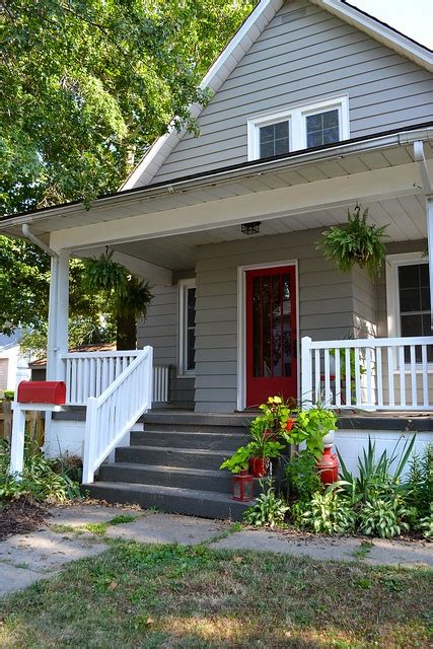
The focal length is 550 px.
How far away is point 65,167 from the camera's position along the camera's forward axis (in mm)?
8219

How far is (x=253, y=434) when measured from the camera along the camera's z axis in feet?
18.1

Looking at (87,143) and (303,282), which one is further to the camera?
(87,143)

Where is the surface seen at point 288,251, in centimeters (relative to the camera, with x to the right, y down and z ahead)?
(106, -106, 801)

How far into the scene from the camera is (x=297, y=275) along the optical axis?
793 centimetres

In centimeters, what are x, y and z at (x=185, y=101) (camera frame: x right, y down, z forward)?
(-45, -317, 779)

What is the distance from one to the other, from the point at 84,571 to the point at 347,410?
11.5 feet

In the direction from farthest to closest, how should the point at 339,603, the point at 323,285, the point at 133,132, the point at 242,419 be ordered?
the point at 133,132, the point at 323,285, the point at 242,419, the point at 339,603

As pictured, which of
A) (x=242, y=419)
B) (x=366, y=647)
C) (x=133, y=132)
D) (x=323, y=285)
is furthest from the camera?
(x=133, y=132)

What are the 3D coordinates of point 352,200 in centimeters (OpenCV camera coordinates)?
(146, -133, 586)

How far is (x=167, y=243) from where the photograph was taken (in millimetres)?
8586

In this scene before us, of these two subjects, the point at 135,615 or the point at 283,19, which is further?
the point at 283,19

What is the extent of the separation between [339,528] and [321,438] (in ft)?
2.71

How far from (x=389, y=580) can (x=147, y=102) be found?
272 inches

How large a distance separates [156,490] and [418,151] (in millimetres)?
4203

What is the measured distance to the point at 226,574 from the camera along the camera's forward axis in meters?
3.65

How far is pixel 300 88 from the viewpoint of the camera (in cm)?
843

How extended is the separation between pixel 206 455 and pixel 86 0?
5.89 meters

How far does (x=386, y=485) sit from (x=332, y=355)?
7.65 feet

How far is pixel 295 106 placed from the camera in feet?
27.6

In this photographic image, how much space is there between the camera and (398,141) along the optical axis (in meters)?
5.00

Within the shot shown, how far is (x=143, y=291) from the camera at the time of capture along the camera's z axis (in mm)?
8984

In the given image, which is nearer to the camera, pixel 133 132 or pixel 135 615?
pixel 135 615
